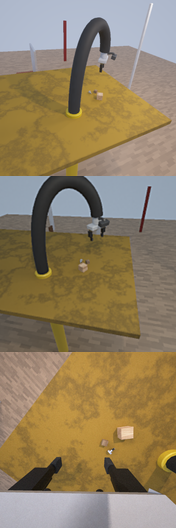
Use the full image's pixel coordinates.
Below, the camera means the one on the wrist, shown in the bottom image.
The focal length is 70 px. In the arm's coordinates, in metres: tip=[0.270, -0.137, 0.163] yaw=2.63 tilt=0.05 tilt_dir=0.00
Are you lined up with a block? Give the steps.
Block: pixel (104, 442)
Going straight down, the gripper lands at: (88, 438)
Error right in the image ≈ 0.061 m
Error up in the image ≈ -0.009 m
Image right, in the arm's axes = (cos(yaw), sin(yaw)) = (cos(2.63), sin(2.63)) = (-0.872, 0.490)
Image up, in the arm's axes = (-sin(yaw), cos(yaw)) = (-0.490, -0.872)
Move = error right · image right + error up · image up = 0.061 · (-0.872, 0.490) + (-0.009) · (-0.490, -0.872) = (-0.049, 0.038) m
Target = tip + move = (0.270, -0.137) + (-0.049, 0.038) = (0.221, -0.099) m
Length of the move = √((-0.049)² + 0.038²) = 0.062 m
Lined up (within 0.02 m)? 0.062 ≥ 0.02, so no
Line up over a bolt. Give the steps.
Bolt: pixel (111, 451)
Going straight down, the gripper lands at: (88, 438)
Error right in the image ≈ 0.089 m
Error up in the image ≈ -0.046 m
Image right, in the arm's axes = (cos(yaw), sin(yaw)) = (cos(2.63), sin(2.63)) = (-0.872, 0.490)
Image up, in the arm's axes = (-sin(yaw), cos(yaw)) = (-0.490, -0.872)
Move = error right · image right + error up · image up = 0.089 · (-0.872, 0.490) + (-0.046) · (-0.490, -0.872) = (-0.055, 0.084) m
Target = tip + move = (0.270, -0.137) + (-0.055, 0.084) = (0.215, -0.053) m
Length of the move = √((-0.055)² + 0.084²) = 0.100 m
Lined up to begin with (within 0.02 m)? 0.100 ≥ 0.02, so no
